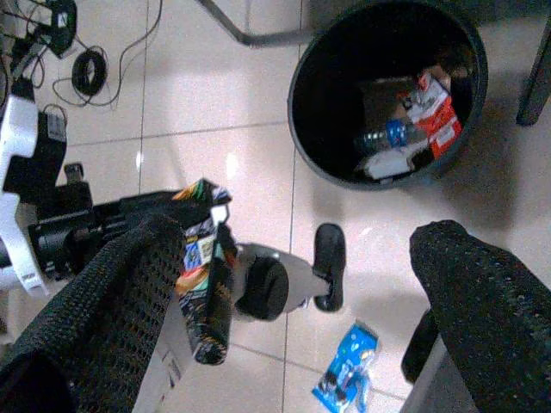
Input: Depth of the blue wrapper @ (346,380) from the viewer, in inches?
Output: ~26.7 in
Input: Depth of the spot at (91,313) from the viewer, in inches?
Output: ~2.4 in
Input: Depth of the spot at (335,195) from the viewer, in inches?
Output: ~28.5 in
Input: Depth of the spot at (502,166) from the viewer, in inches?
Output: ~22.6 in
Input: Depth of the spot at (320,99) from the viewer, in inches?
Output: ~22.0 in
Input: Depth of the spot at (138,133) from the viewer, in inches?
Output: ~42.0 in
